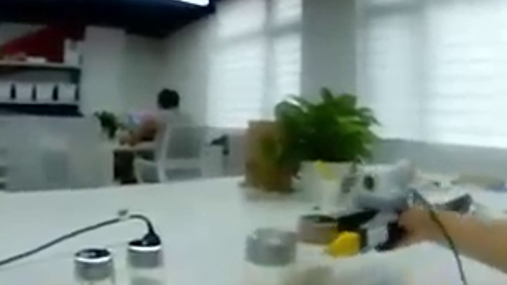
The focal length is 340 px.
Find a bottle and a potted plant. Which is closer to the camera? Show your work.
Bottle: at (142, 254), depth ≈ 38.2 cm
Potted plant: at (325, 134), depth ≈ 106.0 cm
Compare the depths: 38.2 < 106.0
Closer to the camera: bottle
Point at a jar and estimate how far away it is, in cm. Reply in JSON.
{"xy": [270, 246], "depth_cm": 33.7}
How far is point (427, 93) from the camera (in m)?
2.31
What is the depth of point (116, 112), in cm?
506.0
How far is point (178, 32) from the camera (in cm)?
526.8
